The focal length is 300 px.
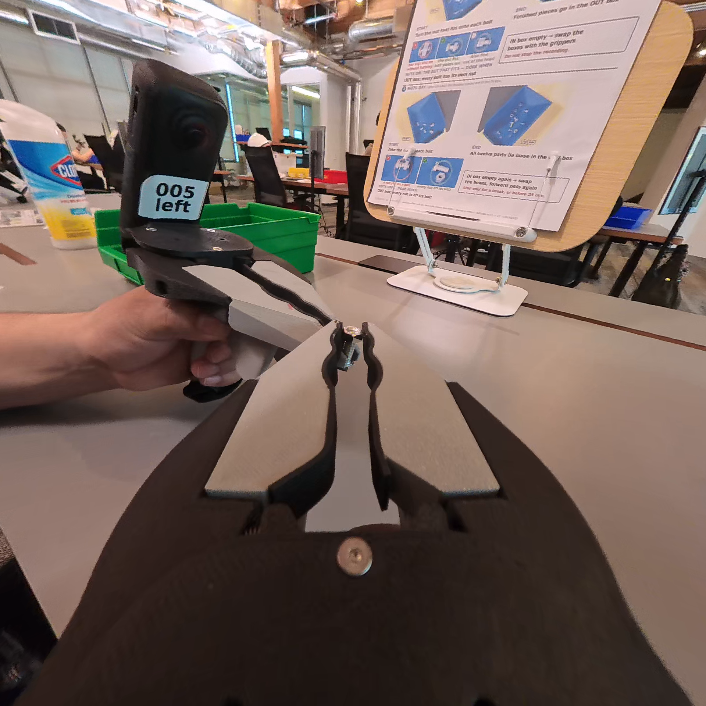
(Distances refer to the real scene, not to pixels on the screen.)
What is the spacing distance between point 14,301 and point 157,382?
0.380 m

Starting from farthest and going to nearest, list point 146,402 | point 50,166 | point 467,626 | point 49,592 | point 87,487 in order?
point 50,166 → point 146,402 → point 87,487 → point 49,592 → point 467,626

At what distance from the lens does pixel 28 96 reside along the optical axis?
483.4cm

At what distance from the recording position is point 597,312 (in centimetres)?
49.3

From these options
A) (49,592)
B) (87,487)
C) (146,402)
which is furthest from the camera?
(146,402)

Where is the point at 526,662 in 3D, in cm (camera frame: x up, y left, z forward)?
(-4.1, -2.3, 3.9)

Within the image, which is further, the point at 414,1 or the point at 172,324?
the point at 414,1

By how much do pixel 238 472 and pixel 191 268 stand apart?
0.441ft

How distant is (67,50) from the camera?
490.3 centimetres

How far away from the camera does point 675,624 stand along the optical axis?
147mm

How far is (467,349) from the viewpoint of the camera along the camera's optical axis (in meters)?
0.367

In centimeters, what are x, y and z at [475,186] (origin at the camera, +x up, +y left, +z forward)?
(22.5, -16.6, 40.1)

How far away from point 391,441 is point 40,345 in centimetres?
25.6

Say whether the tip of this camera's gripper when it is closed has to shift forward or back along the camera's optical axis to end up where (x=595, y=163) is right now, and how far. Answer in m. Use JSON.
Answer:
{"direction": "forward", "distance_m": 0.178}

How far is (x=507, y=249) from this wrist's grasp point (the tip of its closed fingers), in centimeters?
38.9

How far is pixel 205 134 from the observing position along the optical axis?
17.2 centimetres

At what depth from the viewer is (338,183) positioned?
2.913m

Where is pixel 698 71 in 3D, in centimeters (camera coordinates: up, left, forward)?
(417.1, -511.9, 438.9)

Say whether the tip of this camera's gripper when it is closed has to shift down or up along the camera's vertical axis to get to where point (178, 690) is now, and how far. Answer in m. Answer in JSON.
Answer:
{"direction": "down", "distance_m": 0.057}

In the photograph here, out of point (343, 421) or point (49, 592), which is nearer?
point (49, 592)

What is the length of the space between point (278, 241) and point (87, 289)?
30.0 cm

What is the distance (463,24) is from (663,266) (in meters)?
2.090

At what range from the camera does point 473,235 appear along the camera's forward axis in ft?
1.365

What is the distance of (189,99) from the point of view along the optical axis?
0.155 m

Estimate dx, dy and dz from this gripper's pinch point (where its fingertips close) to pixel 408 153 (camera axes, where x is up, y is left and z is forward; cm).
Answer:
(28.2, -8.3, 28.8)

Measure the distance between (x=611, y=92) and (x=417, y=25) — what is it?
0.278 m

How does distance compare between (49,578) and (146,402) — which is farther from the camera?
(146,402)
